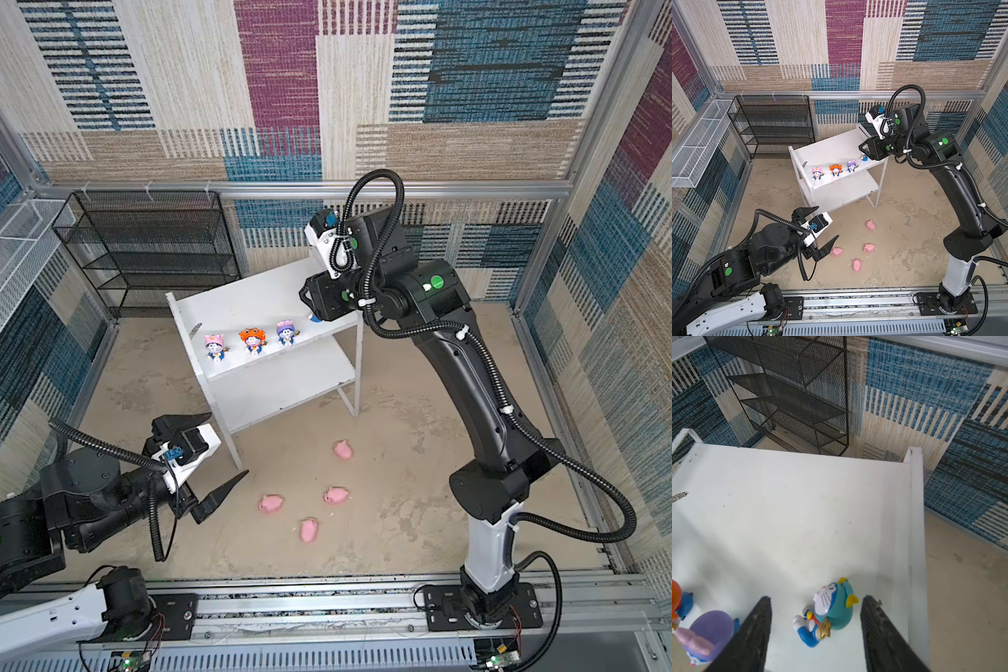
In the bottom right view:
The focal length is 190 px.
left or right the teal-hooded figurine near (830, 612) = right
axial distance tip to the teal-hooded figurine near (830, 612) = 0.024 m
